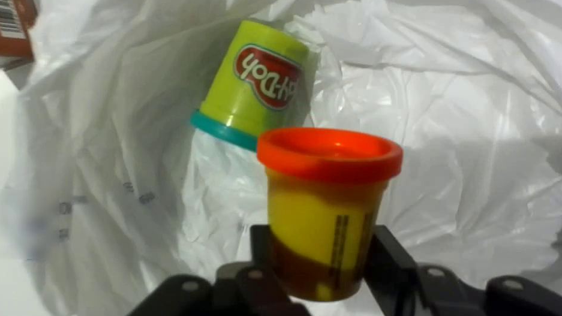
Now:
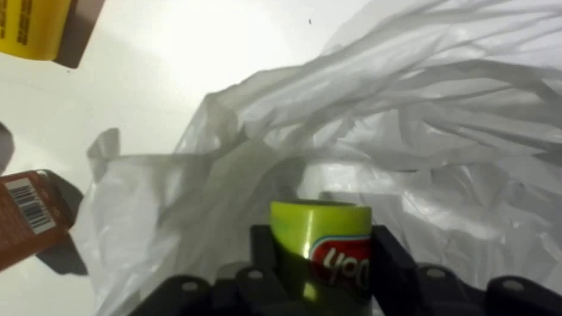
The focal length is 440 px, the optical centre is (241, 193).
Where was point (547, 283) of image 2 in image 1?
[441, 196]
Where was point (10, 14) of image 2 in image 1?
out of view
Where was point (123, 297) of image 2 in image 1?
[57, 72]
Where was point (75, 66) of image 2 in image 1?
out of view
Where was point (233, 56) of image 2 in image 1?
out of view
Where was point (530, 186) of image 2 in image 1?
[451, 104]
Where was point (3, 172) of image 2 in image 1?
out of view
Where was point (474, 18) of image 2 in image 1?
out of view
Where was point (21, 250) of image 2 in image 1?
out of view
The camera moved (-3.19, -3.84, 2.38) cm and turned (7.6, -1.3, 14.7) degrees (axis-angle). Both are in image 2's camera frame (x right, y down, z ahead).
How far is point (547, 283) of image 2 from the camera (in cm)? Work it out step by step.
In image 1: (441, 196)
Lens distortion: small
Without the rotation = (441, 196) rotated by (-7.6, 1.3, -14.7) degrees = (455, 201)
Disparity in x = 455 − 547 = -92 px
Pixels from centre = 455 − 241 = 214 px
Depth = (focal length × move right − pixels from centre × move ahead) / disparity = (440 × (-3.19) − 214 × 2.38) / (-92) = (-1403.6 − 509.32) / (-92) = -1912.92 / (-92) = 20.8 cm
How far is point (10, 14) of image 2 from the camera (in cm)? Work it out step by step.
In image 1: out of view, so can't triangulate
Depth ≈ 19.6 cm
